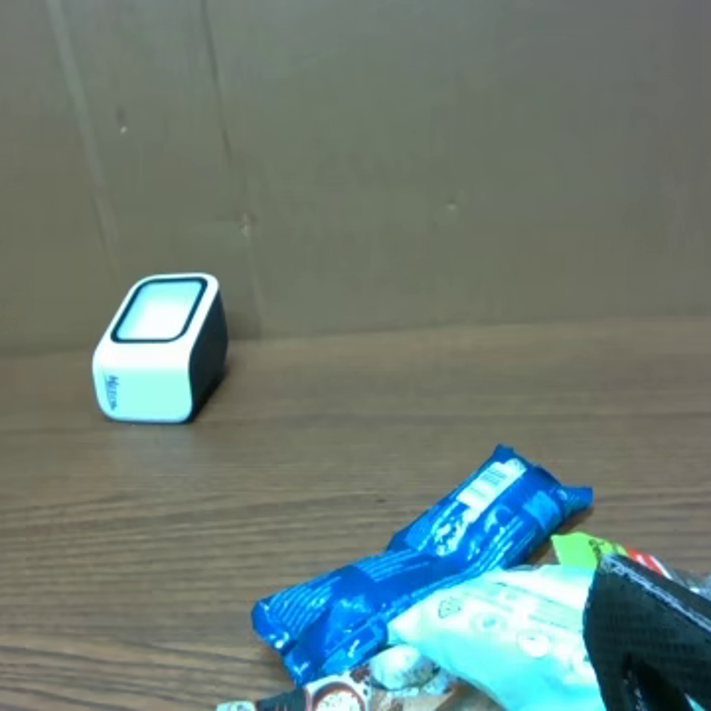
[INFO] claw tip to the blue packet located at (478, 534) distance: 10 in
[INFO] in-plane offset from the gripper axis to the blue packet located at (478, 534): right: 4 in and down: 6 in
